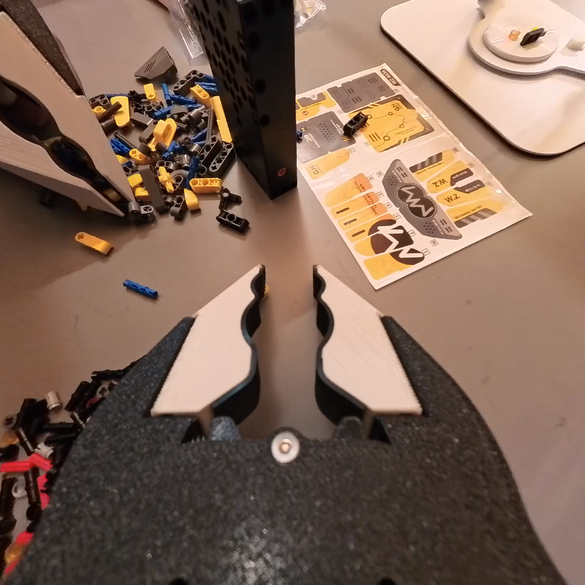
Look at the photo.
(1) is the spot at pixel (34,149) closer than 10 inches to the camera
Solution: Yep
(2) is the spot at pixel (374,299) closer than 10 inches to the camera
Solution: Yep
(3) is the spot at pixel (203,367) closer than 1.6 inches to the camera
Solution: Nope
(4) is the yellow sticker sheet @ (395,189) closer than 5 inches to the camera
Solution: Nope
